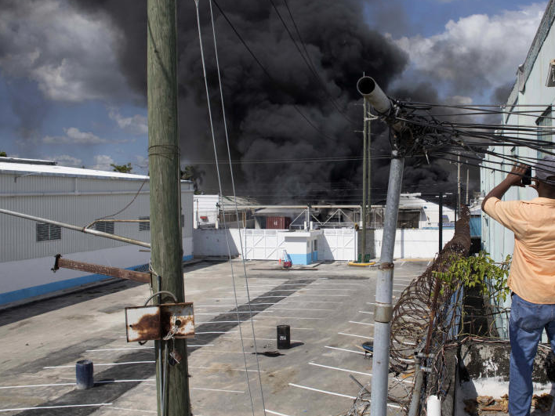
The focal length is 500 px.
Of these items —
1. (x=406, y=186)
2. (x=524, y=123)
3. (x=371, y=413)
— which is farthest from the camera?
(x=406, y=186)

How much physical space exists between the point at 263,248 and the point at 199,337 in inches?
718

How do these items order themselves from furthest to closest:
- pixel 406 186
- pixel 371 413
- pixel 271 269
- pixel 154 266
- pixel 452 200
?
pixel 406 186 → pixel 452 200 → pixel 271 269 → pixel 154 266 → pixel 371 413

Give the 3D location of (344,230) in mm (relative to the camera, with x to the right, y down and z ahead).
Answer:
(4197, 1410, 31404)

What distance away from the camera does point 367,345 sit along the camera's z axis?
450 inches

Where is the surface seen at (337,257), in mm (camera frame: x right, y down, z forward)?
(3751, 3070, 31420)

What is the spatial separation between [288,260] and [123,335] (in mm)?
15250

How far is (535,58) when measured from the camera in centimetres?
834

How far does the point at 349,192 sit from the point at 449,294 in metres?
48.1

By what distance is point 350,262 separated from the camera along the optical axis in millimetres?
29490

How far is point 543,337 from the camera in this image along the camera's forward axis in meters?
6.62

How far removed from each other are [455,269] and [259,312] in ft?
40.2

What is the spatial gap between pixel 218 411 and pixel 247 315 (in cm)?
758

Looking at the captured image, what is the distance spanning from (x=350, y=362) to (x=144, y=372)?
442cm

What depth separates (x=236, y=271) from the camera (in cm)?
2634

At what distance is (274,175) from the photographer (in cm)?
5168

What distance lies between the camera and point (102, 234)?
3814mm

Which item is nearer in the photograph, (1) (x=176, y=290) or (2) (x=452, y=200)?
(1) (x=176, y=290)

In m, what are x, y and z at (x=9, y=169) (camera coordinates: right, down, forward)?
(-10.52, -1.52, 19.90)

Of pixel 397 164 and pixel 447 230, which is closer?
pixel 397 164

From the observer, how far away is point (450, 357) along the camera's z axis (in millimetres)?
3897

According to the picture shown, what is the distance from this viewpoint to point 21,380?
10.7 meters

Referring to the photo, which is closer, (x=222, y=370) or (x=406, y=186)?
(x=222, y=370)
